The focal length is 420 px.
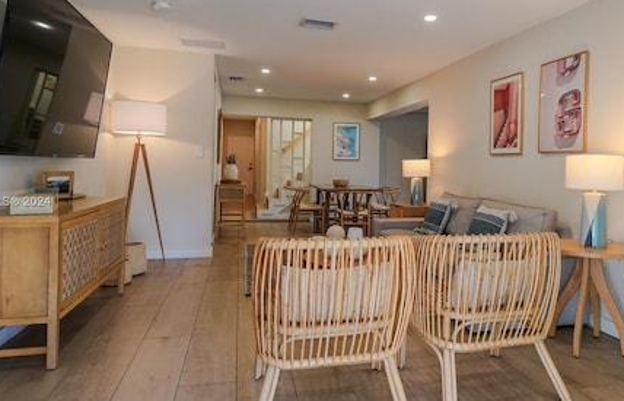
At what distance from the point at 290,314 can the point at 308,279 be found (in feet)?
0.52

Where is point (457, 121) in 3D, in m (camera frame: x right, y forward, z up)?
(1.67, 4.77, 0.91)

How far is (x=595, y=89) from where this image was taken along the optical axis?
2.88m

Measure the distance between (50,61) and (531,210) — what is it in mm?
3379

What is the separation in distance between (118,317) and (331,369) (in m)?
1.65

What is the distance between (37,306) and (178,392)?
0.87m

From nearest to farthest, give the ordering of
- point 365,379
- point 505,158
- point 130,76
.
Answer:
point 365,379
point 505,158
point 130,76

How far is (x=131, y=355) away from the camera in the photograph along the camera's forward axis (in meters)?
2.41

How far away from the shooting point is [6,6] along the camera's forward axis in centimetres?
223

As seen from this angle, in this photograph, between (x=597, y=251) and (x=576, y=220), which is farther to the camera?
(x=576, y=220)

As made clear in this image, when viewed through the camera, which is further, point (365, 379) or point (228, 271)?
point (228, 271)

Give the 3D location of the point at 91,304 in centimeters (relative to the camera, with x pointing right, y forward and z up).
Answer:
(-169, 330, -79)

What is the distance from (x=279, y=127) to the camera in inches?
364

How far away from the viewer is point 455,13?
3.27 m

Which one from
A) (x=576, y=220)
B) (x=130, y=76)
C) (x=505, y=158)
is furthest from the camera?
(x=130, y=76)

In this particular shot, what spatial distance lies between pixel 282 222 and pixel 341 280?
6.58m

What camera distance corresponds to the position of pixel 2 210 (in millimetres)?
2424

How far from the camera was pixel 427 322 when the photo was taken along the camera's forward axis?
6.10 ft

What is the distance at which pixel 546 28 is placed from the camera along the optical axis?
3369mm

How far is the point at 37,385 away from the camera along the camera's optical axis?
2.07 metres

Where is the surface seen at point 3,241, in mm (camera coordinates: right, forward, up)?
(-1531, 2168, -203)

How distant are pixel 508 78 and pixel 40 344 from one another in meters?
4.14

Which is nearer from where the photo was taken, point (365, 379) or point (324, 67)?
point (365, 379)
